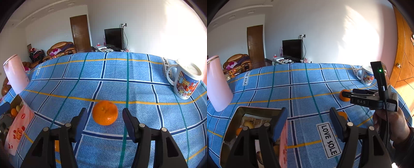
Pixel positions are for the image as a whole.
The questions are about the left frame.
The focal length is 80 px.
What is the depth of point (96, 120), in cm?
13.1
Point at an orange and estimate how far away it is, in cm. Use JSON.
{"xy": [104, 112], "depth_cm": 12.6}
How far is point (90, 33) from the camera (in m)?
3.457
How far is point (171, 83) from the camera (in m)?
0.186
